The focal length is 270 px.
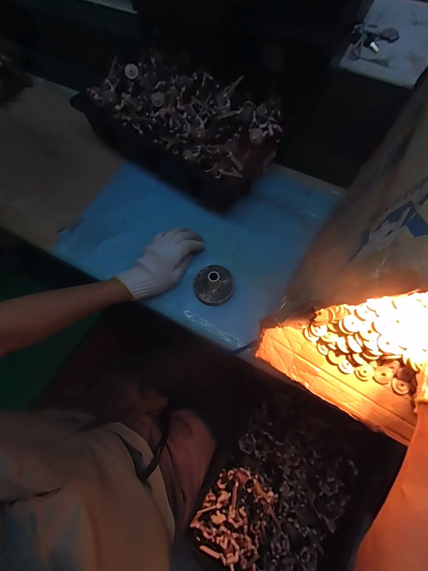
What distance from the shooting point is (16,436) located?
31.0cm

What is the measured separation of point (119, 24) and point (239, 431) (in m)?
1.335

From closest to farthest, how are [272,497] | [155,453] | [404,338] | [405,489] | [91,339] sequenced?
[405,489] < [404,338] < [155,453] < [272,497] < [91,339]

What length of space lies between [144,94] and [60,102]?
0.284m

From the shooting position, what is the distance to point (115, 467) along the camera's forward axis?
403 millimetres

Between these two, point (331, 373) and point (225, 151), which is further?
point (225, 151)

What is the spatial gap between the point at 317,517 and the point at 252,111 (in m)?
0.883

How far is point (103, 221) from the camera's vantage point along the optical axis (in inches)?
22.93

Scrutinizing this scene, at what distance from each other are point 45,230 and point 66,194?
107mm

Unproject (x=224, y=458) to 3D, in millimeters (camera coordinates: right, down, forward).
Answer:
(24, 411, 631)

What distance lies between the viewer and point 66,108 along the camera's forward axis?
67.3 cm

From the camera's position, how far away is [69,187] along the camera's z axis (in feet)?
2.060

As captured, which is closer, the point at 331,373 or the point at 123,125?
the point at 331,373

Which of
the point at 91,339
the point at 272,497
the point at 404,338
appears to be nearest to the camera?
the point at 404,338

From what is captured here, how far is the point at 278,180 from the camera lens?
0.585m

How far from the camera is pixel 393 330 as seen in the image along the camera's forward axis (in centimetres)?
43.0

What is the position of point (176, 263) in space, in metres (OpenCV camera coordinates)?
(-0.070, -0.041, 0.503)

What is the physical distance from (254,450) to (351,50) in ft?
3.595

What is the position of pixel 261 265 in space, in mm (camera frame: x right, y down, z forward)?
(98, -42, 551)

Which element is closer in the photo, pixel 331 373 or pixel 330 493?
pixel 331 373

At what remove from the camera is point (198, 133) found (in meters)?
0.518

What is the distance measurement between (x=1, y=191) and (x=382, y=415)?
910mm

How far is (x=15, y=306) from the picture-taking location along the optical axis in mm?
395
